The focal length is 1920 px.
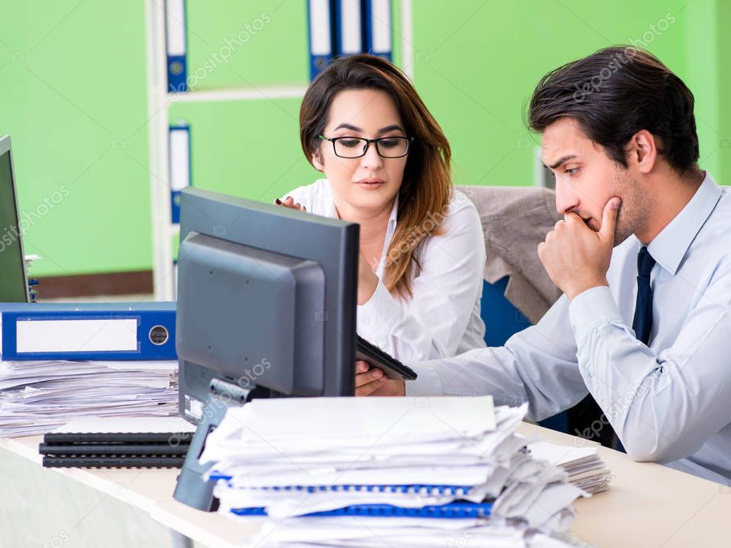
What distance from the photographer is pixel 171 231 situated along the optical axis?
648 cm

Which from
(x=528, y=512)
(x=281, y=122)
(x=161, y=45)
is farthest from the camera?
(x=281, y=122)

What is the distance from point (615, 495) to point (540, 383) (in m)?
0.99

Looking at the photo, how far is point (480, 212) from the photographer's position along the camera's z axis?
184 inches

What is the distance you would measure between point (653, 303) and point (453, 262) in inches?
43.1

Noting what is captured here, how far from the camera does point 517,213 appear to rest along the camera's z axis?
4.57 m

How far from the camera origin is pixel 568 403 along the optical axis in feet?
11.6

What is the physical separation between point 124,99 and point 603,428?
276 inches

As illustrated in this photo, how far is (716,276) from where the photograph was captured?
9.86ft

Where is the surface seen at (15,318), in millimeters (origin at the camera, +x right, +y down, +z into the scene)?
(-560, 72, 3075)

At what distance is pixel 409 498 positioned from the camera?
72.3 inches

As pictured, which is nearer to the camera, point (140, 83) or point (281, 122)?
point (281, 122)

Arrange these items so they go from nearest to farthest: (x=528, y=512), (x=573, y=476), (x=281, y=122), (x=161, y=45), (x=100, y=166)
(x=528, y=512) < (x=573, y=476) < (x=161, y=45) < (x=281, y=122) < (x=100, y=166)

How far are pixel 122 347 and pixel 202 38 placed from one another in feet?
19.3

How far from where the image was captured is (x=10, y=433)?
3137 millimetres

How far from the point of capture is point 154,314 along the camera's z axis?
122 inches

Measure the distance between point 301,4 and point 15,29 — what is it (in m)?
2.25

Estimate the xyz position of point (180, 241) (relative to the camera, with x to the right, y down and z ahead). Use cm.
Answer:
(-26, -4, 268)

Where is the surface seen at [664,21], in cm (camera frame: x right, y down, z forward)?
(127, -107, 812)

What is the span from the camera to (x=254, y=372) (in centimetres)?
239

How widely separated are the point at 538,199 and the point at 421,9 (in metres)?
3.91

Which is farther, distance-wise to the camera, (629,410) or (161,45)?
(161,45)

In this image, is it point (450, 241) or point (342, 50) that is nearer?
point (450, 241)
